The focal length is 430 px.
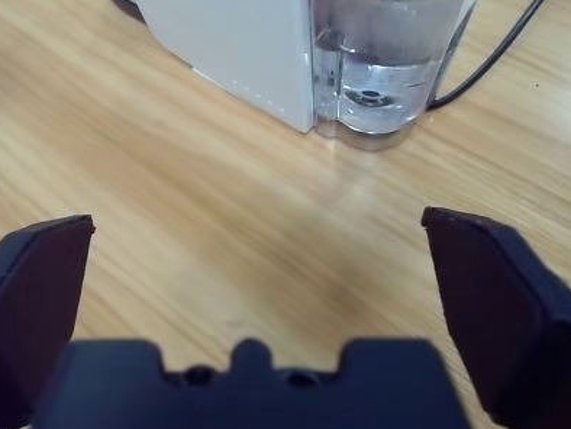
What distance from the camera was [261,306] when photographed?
30.5 cm

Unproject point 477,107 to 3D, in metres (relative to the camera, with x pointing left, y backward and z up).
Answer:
(-0.146, -0.347, 0.081)

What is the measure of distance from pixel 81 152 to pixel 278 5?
223mm

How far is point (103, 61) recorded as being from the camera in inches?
15.72

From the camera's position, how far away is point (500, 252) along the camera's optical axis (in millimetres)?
90

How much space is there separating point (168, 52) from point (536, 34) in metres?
0.31

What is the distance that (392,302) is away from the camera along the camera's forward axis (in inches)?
11.77

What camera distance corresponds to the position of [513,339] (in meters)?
0.08

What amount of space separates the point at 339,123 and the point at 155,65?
0.605 feet

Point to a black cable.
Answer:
(531, 10)

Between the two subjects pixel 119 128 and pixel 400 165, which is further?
pixel 119 128

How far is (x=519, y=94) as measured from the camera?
1.137 feet

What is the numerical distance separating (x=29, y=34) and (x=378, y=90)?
36.1 cm

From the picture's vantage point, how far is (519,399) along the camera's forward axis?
0.273ft

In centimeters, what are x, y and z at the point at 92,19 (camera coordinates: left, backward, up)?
(19.0, -42.0, 19.2)

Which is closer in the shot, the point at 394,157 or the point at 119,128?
the point at 394,157

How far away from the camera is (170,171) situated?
35.1 centimetres
